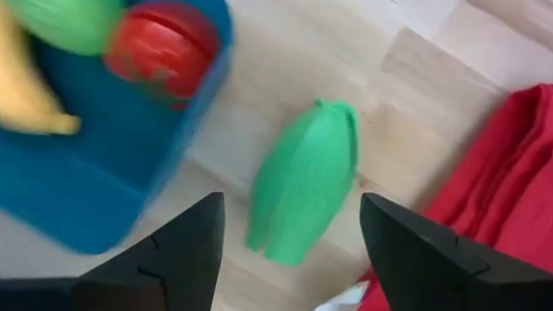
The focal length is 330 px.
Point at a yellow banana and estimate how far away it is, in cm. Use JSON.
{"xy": [4, 90], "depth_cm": 17.5}
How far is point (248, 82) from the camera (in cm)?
21.2
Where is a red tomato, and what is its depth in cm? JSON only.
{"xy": [164, 49], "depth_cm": 16.1}
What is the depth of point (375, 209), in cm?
9.5
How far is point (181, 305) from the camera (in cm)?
6.8
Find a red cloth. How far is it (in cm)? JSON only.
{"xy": [516, 200], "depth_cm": 20.3}
